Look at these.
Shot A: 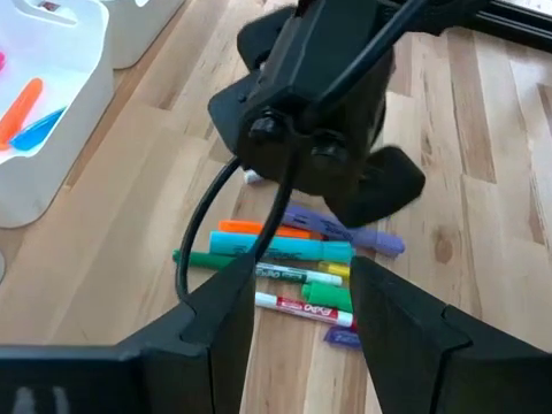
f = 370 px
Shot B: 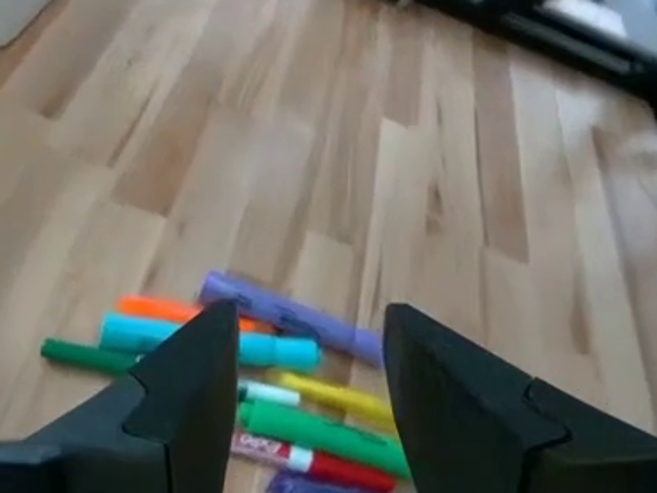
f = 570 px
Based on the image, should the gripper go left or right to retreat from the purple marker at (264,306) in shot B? right
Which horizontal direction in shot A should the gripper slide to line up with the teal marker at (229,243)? left
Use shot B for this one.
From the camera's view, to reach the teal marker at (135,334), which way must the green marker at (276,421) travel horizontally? left
